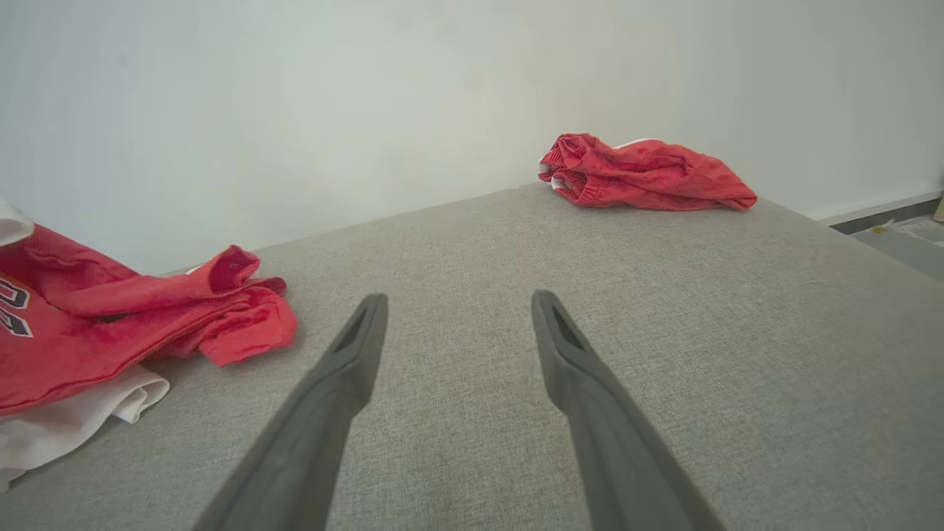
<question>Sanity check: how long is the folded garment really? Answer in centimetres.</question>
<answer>19.7 cm</answer>
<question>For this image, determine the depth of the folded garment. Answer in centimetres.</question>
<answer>31.9 cm</answer>
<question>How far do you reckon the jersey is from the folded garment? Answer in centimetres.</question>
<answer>43.9 cm</answer>
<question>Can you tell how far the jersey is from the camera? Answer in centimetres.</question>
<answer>23.3 cm</answer>
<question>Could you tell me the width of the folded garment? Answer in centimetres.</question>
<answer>6.2 cm</answer>
